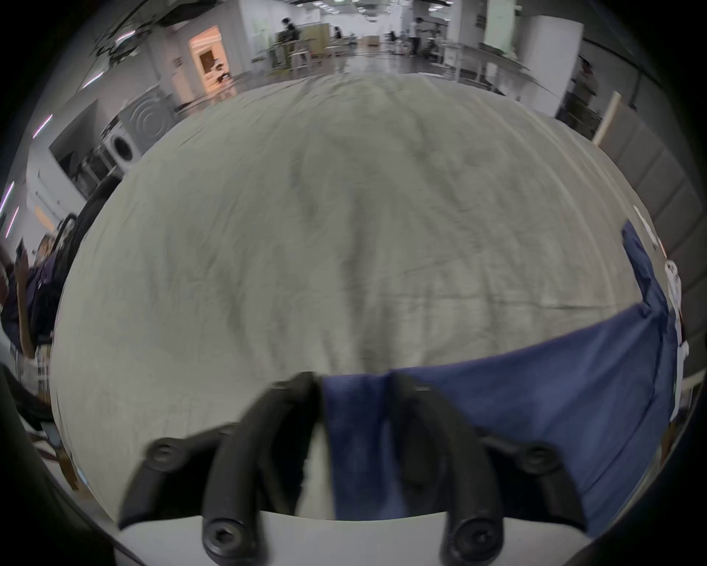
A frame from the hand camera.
Input: By how much does the camera's distance to the spot at pixel (417, 140) exceed its distance to the spot at pixel (505, 227)?
Output: 59 mm
Input: does the camera sit more than 140 mm from the spot at pixel (196, 158)
Reply YES or NO.
Output: YES
Input: What's the additional depth of the spot at pixel (372, 138) compared with the spot at pixel (464, 351)?
Output: 97 mm
Input: Distance, the spot at pixel (417, 140) to the spot at pixel (290, 149)?
Output: 148 mm
Input: The spot at pixel (290, 149) closer than the spot at pixel (351, 189)? Reply YES or NO.
Output: NO
Input: Could you work out the distance between the spot at pixel (505, 227) and the spot at pixel (464, 351)?
Output: 113 mm
Input: Between the spot at pixel (372, 138) and the spot at pixel (351, 189), how far is it?
Output: 99 mm
